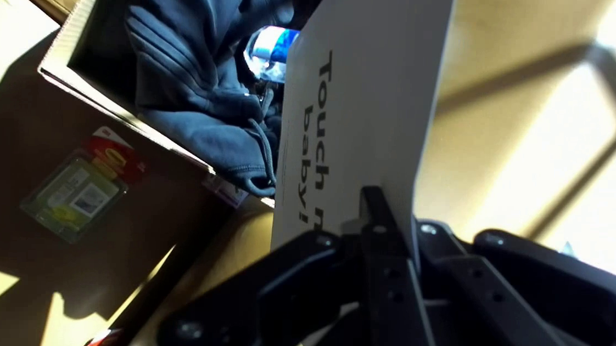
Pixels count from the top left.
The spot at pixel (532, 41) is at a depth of forty-six centimetres.
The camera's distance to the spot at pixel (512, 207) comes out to forty-four centimetres.
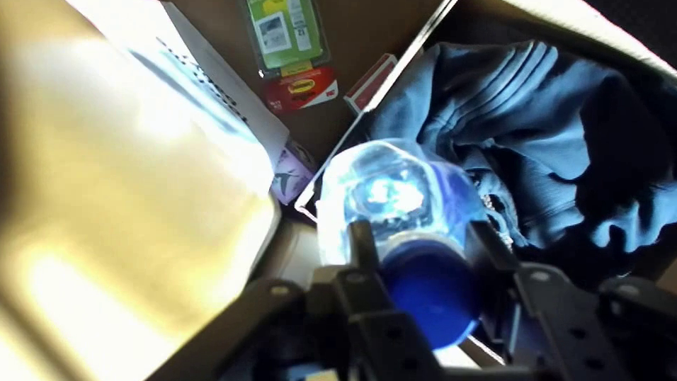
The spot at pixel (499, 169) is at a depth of fifty-six centimetres.
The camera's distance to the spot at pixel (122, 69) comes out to forty-seven centimetres.
